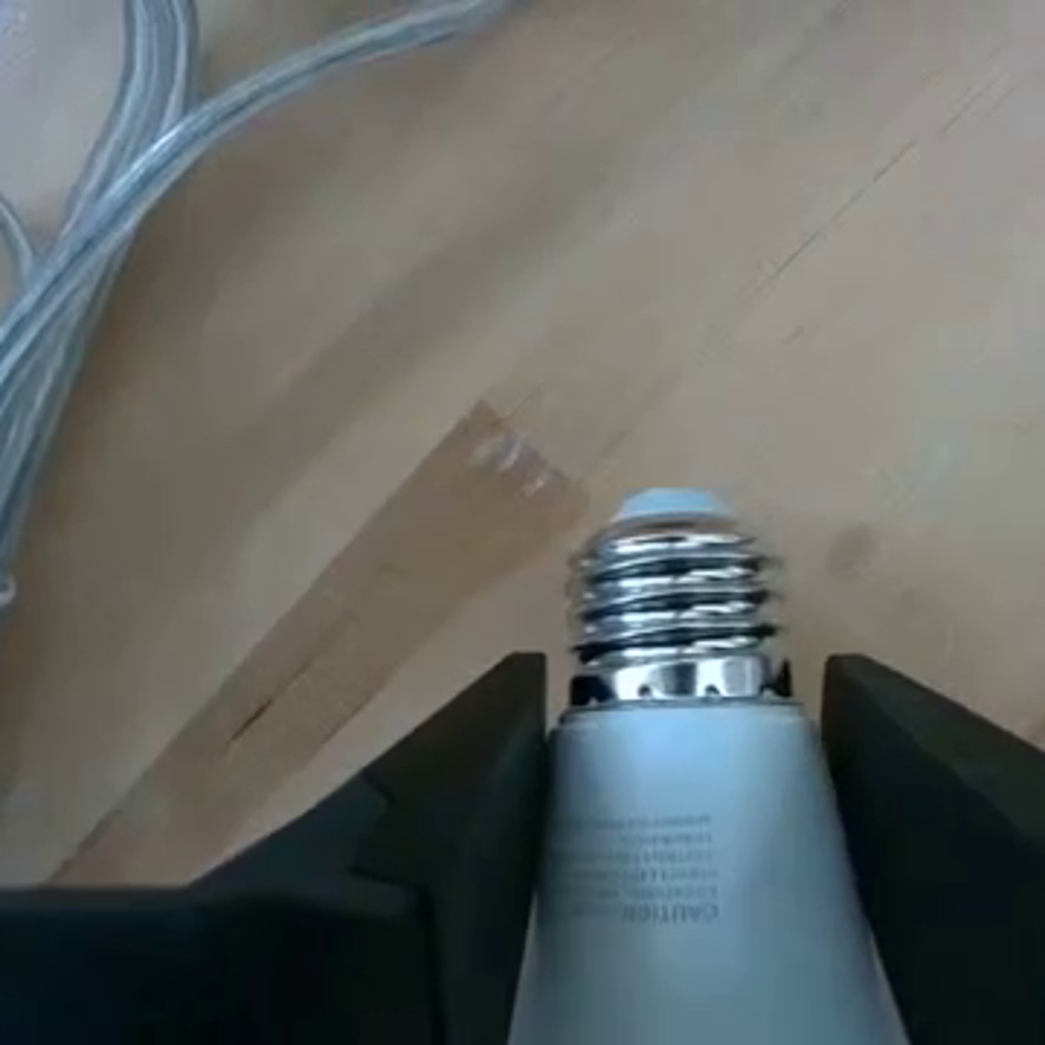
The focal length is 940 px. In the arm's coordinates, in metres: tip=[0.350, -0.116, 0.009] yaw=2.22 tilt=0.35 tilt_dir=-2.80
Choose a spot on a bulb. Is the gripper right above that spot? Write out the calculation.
Bulb: at (701, 944)
Spot straight below the gripper: (690, 694)
Gap right in the picture ~ -0.004 m
Gap up in the picture ~ -0.017 m
Picture right, in the arm's axes = (cos(yaw), sin(yaw)) = (cos(2.22), sin(2.22)) = (-0.605, 0.797)
Picture up, in the arm's axes = (-sin(yaw), cos(yaw)) = (-0.797, -0.605)
Move = gap right * picture right + gap up * picture up = -0.004 * (-0.605, 0.797) + (-0.017) * (-0.797, -0.605) = (0.016, 0.007) m
Target = tip + move = (0.350, -0.116) + (0.016, 0.007) = (0.366, -0.109) m
Distance to move = sqrt(0.016**2 + 0.007**2) = 0.017 m
Lined up (within 0.02 m)? 0.017 < 0.02, so yes
